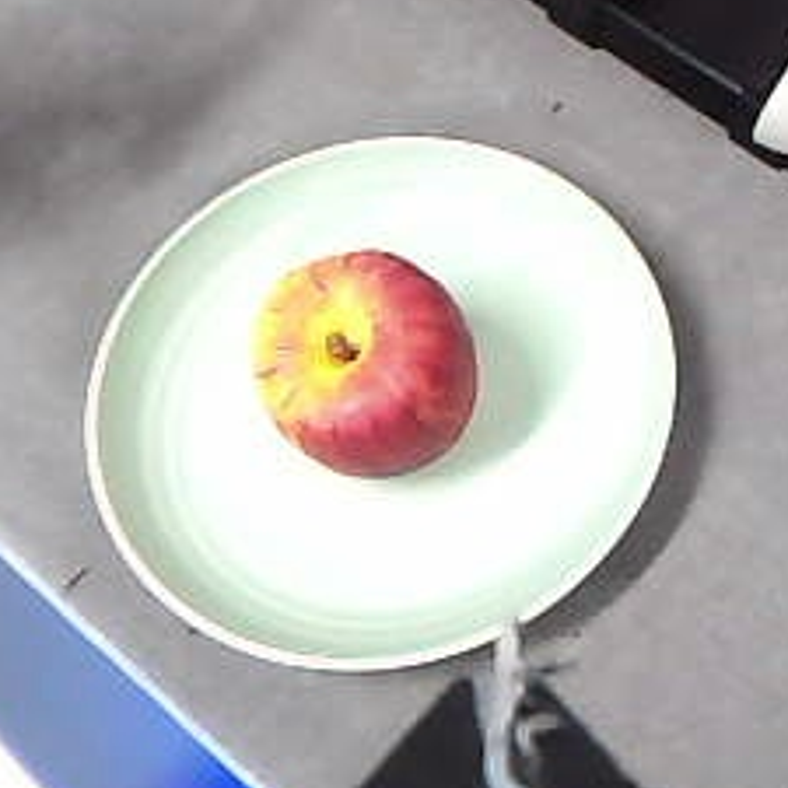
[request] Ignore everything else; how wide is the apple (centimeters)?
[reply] 7
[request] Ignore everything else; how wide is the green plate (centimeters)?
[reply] 20
